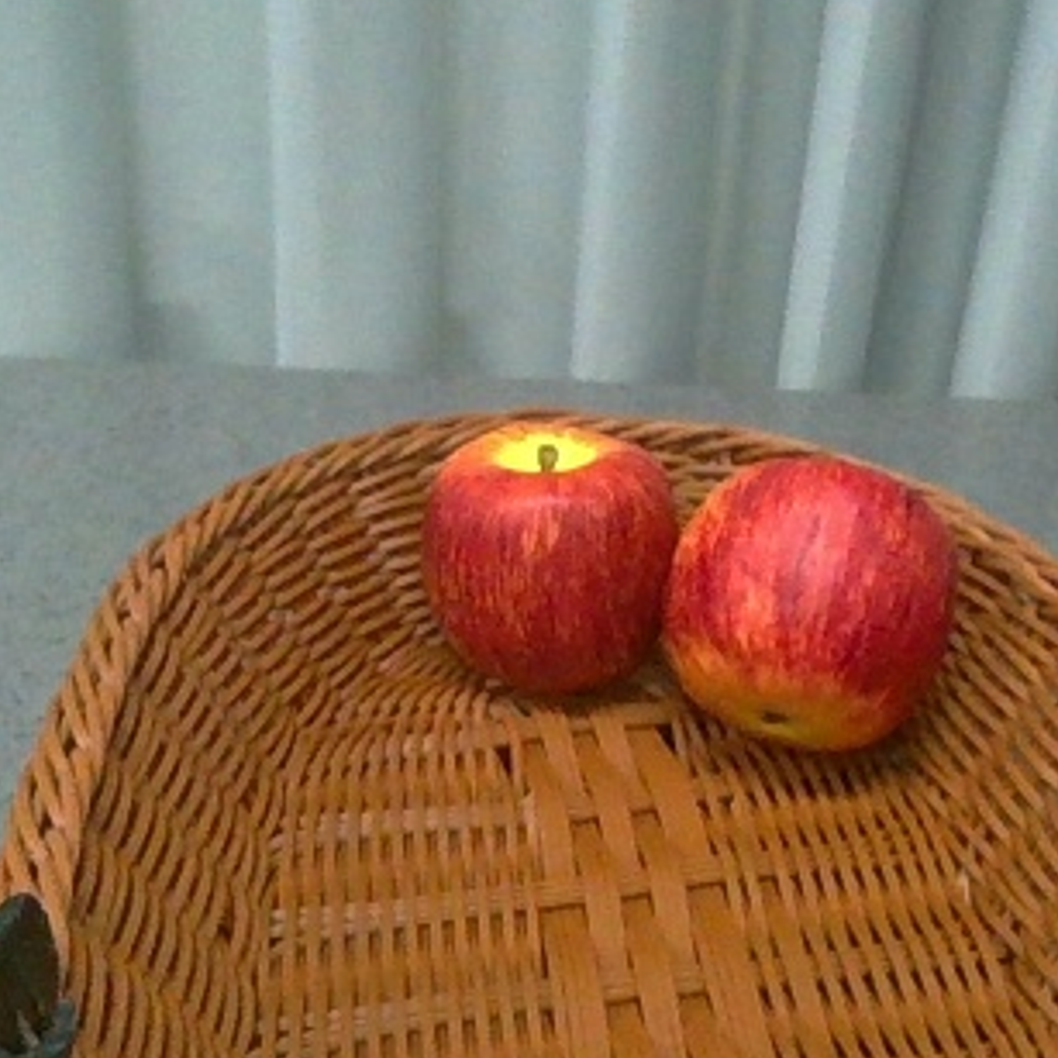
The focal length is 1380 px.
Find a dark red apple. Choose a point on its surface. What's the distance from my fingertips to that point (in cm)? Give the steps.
Where the fingertips would meet: at (624, 877), depth ≈ 10.2 cm
Dark red apple: at (549, 522), depth ≈ 33.5 cm
Ahead = object depth − fingertip depth = 33.5 − 10.2 = 23.3 cm
Right of the fingertips ≈ 0.5 cm
Down from the fingertips ≈ -4.4 cm
Straight-line distance = √(ahead² + right² + down²) = √(23.3² + 0.5² + (-4.4)²) = 23.7 cm
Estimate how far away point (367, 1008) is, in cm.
27.8
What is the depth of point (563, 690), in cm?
37.4
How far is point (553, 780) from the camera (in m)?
0.345
